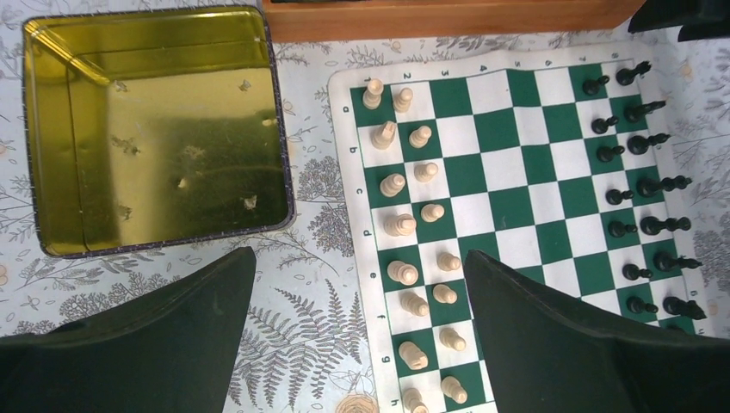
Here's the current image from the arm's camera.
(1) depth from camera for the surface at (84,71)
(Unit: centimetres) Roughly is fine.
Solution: Approx. 30 centimetres.
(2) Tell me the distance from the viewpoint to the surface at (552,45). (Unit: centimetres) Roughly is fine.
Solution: Approx. 37 centimetres.
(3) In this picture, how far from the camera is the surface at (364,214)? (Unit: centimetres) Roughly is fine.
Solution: Approx. 33 centimetres.
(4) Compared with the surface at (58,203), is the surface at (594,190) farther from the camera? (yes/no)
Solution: Yes.
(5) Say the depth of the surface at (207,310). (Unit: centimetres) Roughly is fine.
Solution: Approx. 10 centimetres.
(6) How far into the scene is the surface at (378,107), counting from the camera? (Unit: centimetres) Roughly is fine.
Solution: Approx. 34 centimetres.
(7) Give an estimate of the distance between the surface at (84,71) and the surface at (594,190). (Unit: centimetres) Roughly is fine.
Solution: Approx. 47 centimetres.
